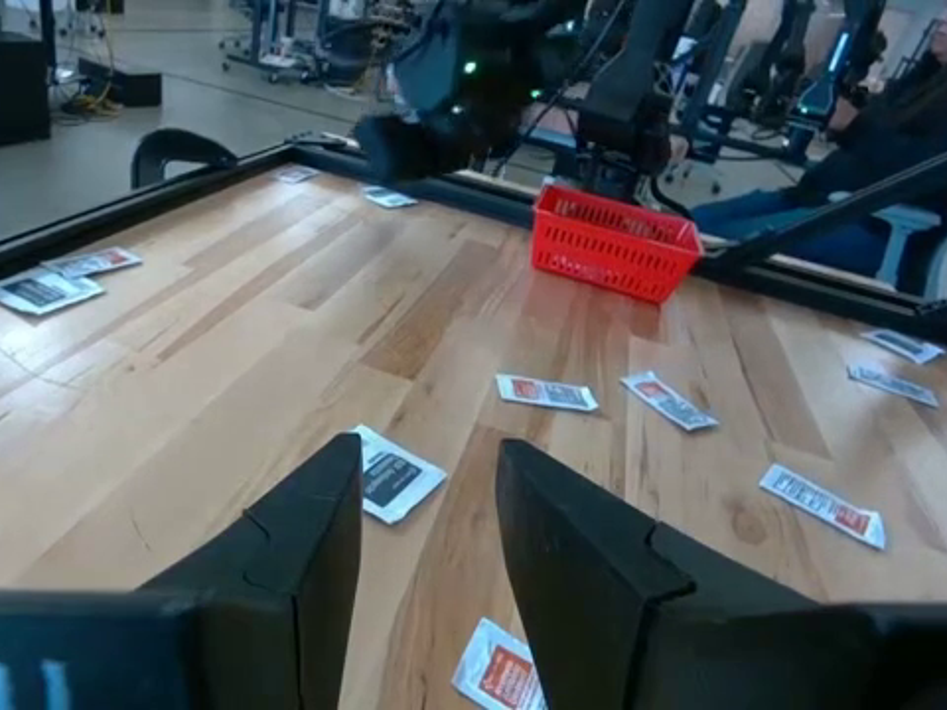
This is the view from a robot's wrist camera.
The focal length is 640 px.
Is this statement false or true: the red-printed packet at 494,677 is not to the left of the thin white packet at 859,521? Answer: false
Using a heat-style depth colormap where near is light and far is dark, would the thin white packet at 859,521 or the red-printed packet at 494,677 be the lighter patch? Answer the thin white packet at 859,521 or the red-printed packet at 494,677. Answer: the red-printed packet
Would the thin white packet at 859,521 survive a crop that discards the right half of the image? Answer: no
